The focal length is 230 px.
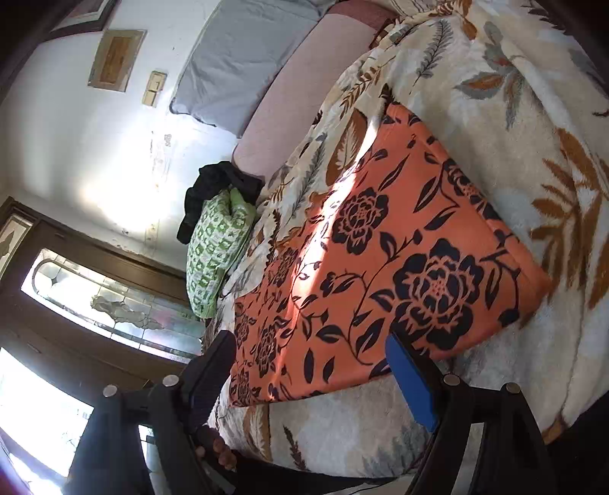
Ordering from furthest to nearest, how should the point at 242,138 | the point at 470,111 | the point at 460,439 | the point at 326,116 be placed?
the point at 242,138
the point at 326,116
the point at 470,111
the point at 460,439

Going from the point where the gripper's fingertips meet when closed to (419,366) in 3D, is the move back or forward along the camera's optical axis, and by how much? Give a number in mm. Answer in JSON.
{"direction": "back", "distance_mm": 50}

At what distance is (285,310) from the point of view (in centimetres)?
30.0

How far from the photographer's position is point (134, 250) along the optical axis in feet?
4.060

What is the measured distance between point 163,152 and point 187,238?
484 mm

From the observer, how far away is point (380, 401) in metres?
0.162

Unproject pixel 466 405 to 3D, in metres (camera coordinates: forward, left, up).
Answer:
(0.055, -0.053, -0.046)

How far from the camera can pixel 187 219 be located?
817 millimetres

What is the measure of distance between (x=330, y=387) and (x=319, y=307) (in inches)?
3.18

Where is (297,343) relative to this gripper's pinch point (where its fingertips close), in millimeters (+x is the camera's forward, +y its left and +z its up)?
(113, 13, -45)

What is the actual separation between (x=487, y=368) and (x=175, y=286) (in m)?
1.559

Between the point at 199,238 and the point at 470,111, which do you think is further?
the point at 199,238

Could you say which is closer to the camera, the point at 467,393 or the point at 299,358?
the point at 467,393

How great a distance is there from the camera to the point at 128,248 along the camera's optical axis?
47.78 inches

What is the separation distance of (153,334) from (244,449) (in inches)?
41.57

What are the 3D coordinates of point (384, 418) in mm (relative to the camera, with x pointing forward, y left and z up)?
(153, -60, -121)

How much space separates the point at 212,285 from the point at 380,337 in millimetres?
783

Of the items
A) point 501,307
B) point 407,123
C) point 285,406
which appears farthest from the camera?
point 285,406

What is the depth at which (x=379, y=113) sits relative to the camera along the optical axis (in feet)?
1.009

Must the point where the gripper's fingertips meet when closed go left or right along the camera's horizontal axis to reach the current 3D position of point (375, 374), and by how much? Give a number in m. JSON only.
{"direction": "right", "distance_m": 0.047}

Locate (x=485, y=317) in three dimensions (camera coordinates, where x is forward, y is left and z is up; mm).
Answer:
(100, -97, -28)

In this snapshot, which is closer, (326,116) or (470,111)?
(470,111)

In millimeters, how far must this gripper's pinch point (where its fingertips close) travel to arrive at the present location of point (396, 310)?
67

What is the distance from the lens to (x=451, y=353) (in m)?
0.114

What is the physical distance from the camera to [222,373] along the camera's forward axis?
91mm

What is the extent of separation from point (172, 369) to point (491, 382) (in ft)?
4.487

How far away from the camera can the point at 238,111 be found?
66.5 centimetres
